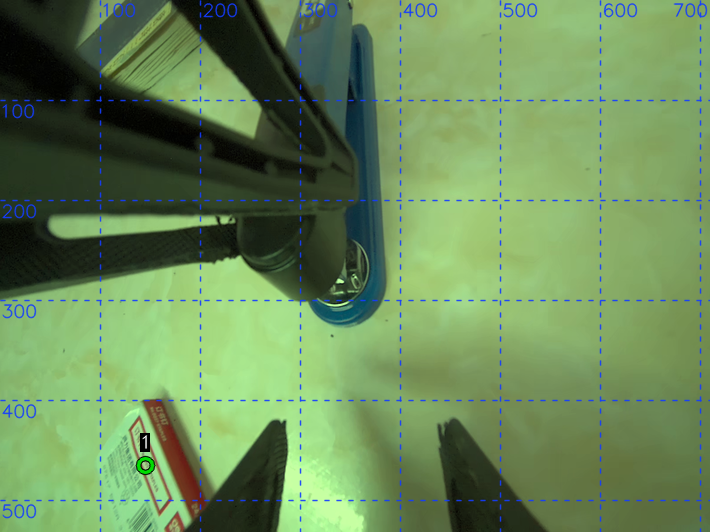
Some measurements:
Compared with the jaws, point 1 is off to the left.
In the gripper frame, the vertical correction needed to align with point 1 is 2.1in down.
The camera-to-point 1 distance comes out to 5.5in.
